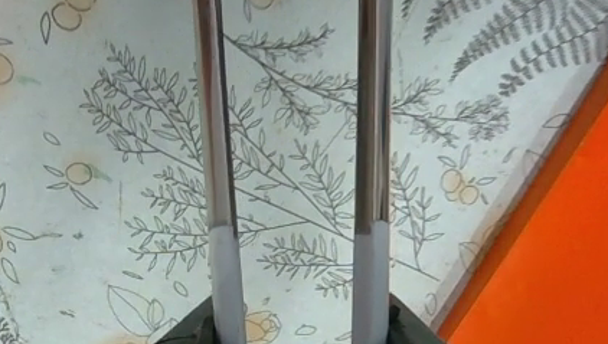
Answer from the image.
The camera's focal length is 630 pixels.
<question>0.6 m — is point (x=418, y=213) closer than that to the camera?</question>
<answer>yep</answer>
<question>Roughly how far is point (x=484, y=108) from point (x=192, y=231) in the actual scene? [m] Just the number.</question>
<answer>0.122</answer>
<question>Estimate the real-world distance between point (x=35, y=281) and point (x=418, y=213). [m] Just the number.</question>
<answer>0.148</answer>
